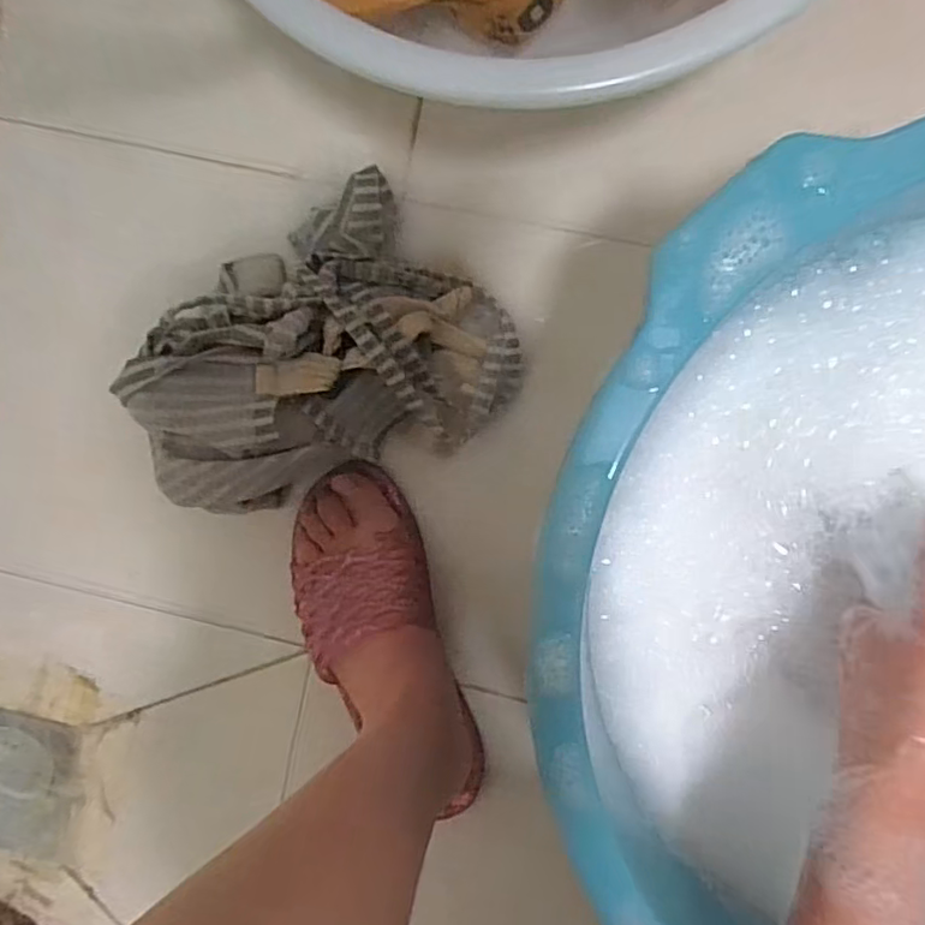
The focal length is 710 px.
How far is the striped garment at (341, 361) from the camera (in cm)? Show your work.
Edge pixels: (162, 492), (468, 276)
Actual size ≈ 22.2 cm
Size in pixels = sqrt((468 - 162)^2 + (492 - 276)^2) = 375 px
Distance = focal length * actual size / size in pixels = 710 * 22.2 / 375 = 42.0 cm
